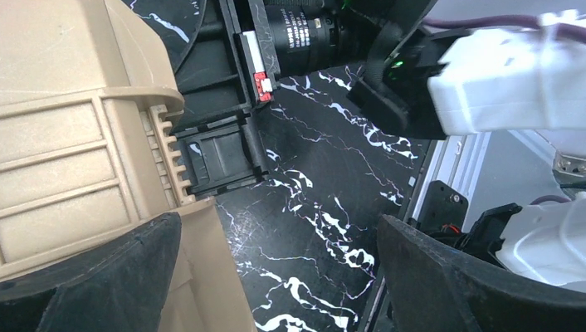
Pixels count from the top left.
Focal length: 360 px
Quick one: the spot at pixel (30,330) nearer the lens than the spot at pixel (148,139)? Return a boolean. True
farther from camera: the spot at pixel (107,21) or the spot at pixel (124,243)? Measured from the camera, the farther of the spot at pixel (107,21) and the spot at pixel (124,243) is the spot at pixel (107,21).
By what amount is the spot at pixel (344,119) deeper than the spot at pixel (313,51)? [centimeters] Along the depth axis, the spot at pixel (344,119) lies beyond the spot at pixel (313,51) by 19.0 cm.
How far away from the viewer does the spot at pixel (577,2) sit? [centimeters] Looking through the camera, the spot at pixel (577,2) is about 40.7 cm away.
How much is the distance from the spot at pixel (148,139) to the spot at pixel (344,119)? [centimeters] The distance from the spot at pixel (148,139) to the spot at pixel (344,119) is 31.3 cm.
